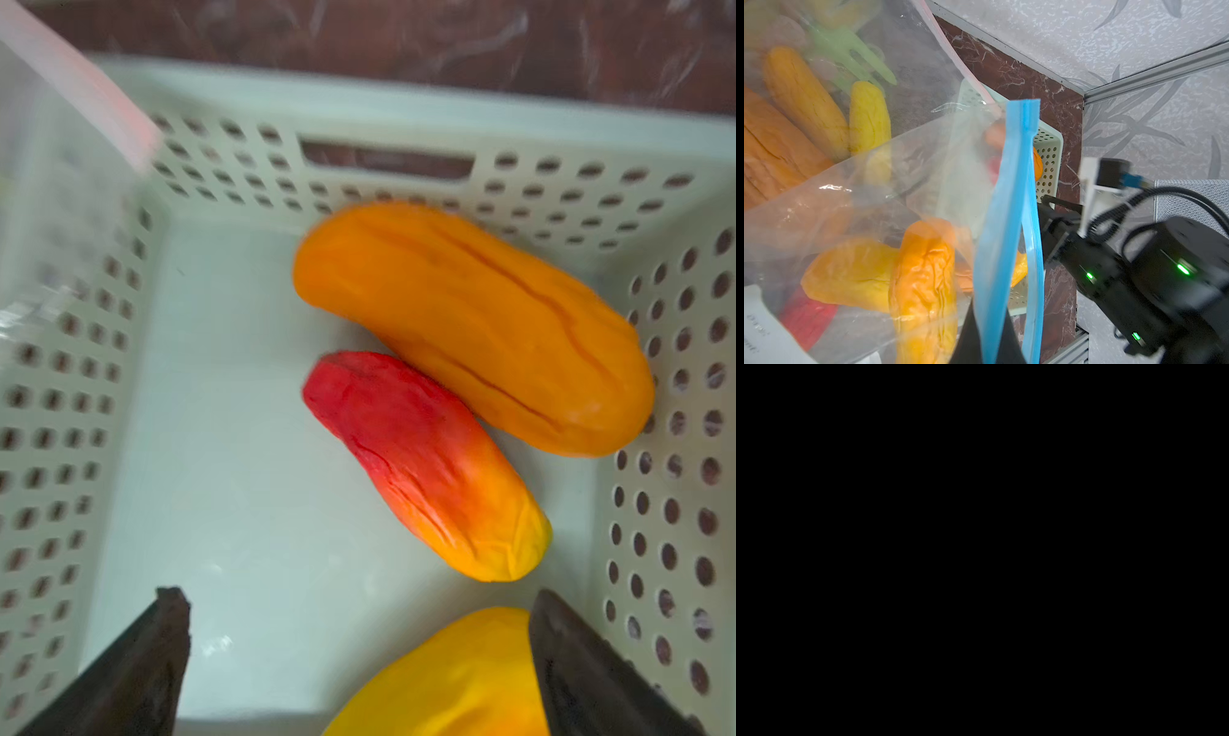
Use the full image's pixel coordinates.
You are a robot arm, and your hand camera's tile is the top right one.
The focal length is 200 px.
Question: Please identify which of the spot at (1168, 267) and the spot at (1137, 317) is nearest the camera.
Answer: The spot at (1168, 267) is closest.

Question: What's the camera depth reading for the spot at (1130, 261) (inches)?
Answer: I'd say 7.7 inches.

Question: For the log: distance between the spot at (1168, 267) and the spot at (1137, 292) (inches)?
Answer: About 1.8 inches, straight-line.

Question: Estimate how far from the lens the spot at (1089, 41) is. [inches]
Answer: Depth: 18.2 inches.

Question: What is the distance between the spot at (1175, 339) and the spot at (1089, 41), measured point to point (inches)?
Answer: About 20.5 inches apart.

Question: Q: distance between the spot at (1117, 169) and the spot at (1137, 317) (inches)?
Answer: About 5.2 inches apart.

